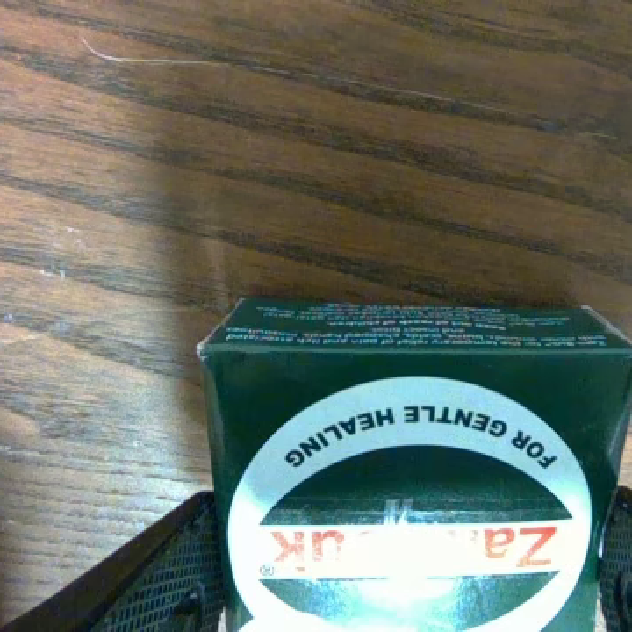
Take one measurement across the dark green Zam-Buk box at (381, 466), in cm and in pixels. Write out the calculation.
Physical size ≈ 5.9 cm
Opposite edges: (213, 466), (618, 466)
Size in pixels = 618 - 213 = 405 px
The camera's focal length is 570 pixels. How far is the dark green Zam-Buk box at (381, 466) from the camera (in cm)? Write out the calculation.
Depth = focal length × physical size / size in pixels = 570 × 5.9 / 405 = 8.3 cm
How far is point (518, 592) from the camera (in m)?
0.09
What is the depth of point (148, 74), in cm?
9.1
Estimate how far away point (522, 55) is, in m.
0.09
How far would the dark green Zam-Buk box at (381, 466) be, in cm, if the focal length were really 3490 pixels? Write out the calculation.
Depth = focal length × physical size / size in pixels = 3490 × 5.9 / 405 = 50.8 cm
